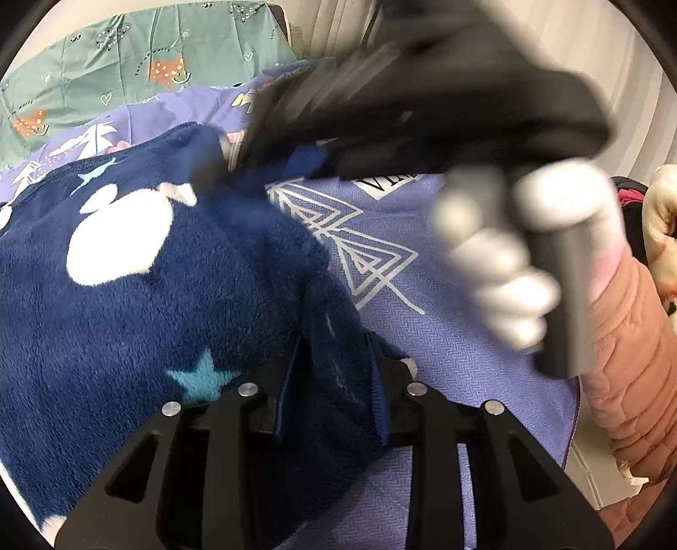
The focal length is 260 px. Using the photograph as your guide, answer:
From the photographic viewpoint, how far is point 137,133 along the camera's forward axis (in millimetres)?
378

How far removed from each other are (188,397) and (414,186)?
0.27m

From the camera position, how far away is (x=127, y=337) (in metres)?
0.08

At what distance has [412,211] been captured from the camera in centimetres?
23.6

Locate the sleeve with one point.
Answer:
[635, 347]

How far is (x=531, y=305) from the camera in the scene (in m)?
0.08

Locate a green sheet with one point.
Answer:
(127, 63)

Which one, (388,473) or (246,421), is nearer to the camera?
(246,421)

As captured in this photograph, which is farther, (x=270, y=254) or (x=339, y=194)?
(x=339, y=194)

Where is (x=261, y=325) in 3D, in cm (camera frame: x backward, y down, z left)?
(-10.4, 2.0, 3.1)

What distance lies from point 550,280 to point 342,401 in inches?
3.89

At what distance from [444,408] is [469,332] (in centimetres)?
11.1

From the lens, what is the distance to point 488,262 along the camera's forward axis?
88 mm

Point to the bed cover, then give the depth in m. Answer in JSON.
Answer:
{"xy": [444, 338], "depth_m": 0.154}

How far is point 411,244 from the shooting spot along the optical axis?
8.18 inches

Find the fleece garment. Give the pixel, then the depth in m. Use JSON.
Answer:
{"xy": [140, 304], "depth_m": 0.085}

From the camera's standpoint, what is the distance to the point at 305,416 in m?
0.09

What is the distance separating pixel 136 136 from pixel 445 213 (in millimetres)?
611

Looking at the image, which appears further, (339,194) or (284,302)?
(339,194)

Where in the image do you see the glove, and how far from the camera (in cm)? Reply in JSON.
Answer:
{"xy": [507, 271], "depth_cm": 8.4}

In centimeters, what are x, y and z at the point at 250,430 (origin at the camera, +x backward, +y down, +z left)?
(-6.3, 4.4, 2.4)

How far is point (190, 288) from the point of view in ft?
0.32
